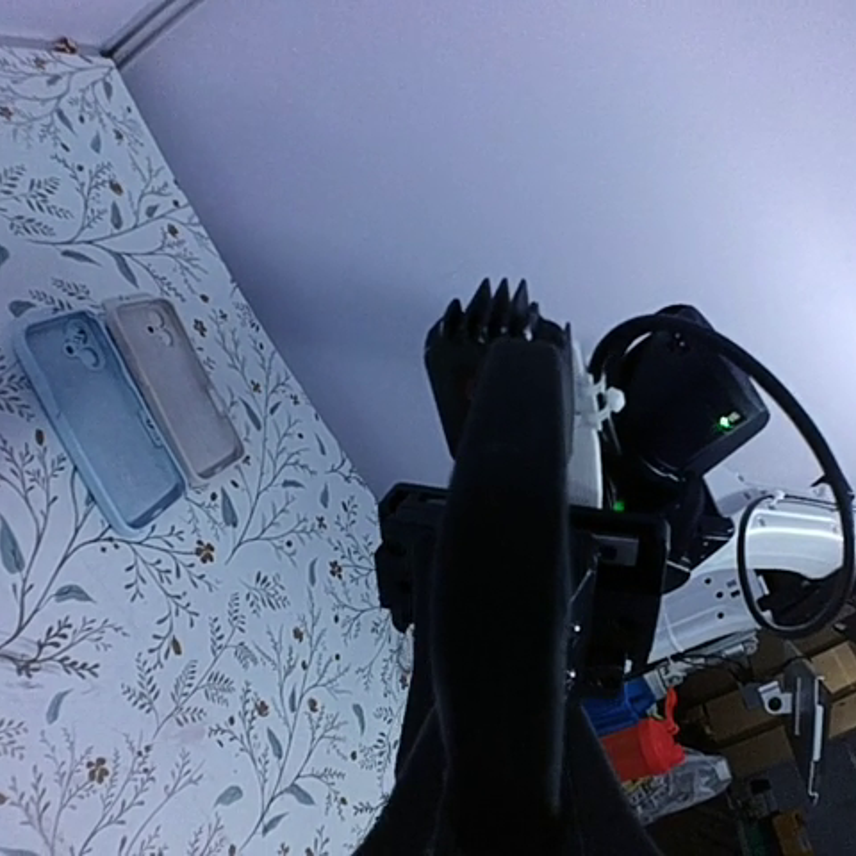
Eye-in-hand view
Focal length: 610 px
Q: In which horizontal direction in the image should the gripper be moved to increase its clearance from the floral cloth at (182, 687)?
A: right
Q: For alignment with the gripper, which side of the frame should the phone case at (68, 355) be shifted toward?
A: right
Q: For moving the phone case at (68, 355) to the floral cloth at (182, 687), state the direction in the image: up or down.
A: down
